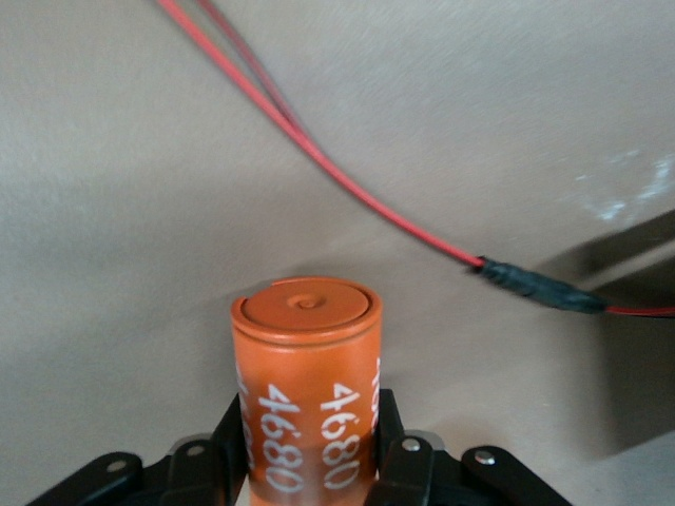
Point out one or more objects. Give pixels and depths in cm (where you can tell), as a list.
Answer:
- orange cylinder (306, 390): 11.0 cm
- red cable (349, 179)

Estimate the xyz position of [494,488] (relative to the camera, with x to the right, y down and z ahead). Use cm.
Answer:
(3.6, 5.4, 9.5)

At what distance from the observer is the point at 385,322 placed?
16.2cm

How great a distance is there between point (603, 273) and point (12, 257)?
0.223 m

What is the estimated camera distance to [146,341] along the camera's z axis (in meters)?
0.150

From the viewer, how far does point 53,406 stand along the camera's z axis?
152 mm

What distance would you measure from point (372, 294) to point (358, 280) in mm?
24

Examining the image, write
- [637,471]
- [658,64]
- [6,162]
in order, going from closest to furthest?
[6,162]
[658,64]
[637,471]

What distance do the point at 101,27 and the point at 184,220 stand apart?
6.1 centimetres

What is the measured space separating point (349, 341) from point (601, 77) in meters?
0.133

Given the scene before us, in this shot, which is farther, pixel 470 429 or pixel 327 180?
pixel 470 429

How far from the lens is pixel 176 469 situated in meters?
0.106

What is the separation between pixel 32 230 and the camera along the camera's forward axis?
13.3 cm

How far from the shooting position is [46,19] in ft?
0.386

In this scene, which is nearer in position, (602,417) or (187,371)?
(187,371)

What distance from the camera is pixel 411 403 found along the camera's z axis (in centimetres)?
17.5

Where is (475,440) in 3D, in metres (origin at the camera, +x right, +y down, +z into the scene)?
(0.062, 0.084, 0.186)

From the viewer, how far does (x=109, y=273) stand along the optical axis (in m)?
0.141
